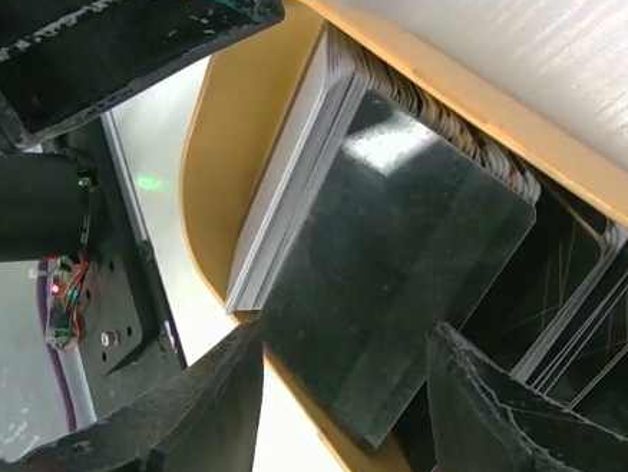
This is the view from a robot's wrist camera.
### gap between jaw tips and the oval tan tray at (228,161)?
approx. 9.2 cm

